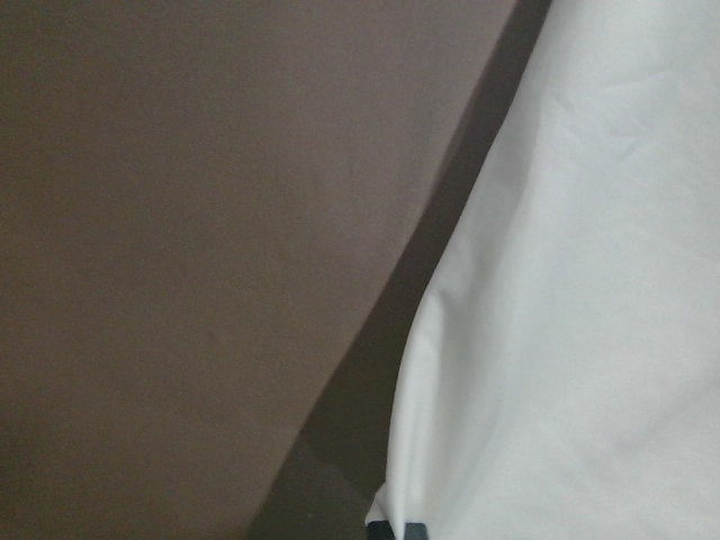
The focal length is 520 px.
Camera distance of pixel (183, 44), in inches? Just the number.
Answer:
7.3
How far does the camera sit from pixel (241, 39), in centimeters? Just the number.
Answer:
18.7
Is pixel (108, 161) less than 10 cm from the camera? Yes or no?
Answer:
no
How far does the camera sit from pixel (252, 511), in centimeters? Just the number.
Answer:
18.9
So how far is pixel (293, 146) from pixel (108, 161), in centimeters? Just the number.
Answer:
6.5
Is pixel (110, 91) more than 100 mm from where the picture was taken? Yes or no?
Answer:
yes
